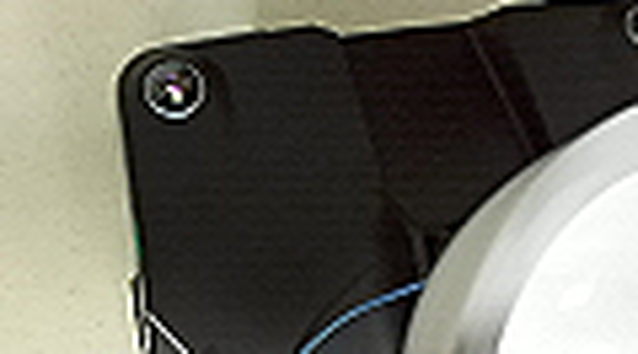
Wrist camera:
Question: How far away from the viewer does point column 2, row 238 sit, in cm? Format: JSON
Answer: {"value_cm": 66.8}

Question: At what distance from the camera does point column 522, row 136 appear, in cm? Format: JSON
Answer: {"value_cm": 53.1}

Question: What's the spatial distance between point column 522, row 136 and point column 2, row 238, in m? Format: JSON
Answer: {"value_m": 0.682}

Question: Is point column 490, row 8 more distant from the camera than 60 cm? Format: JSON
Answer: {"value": true}

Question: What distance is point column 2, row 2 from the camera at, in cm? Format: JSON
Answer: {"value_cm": 72.9}

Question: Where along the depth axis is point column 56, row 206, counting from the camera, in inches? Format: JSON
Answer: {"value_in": 27.0}

